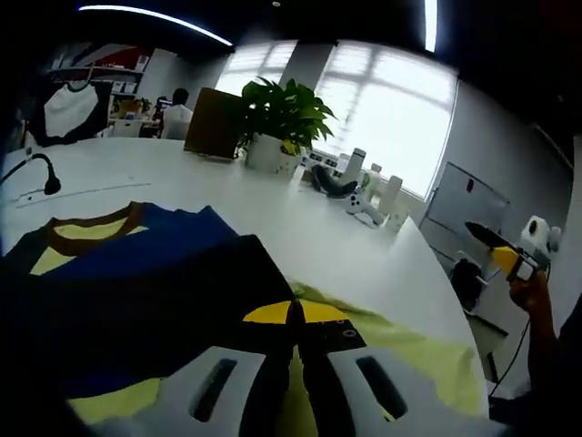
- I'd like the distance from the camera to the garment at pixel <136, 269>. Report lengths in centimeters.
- 10.5 cm
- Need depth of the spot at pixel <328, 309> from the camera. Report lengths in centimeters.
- 9.3 cm
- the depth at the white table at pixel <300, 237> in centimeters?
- 28.7 cm
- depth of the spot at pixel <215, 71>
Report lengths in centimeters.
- 304.2 cm
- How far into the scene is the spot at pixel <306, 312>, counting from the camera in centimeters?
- 9.0 cm
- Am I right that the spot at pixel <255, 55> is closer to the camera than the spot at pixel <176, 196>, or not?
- no
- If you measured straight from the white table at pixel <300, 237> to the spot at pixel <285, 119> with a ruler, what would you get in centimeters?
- 48.1 cm
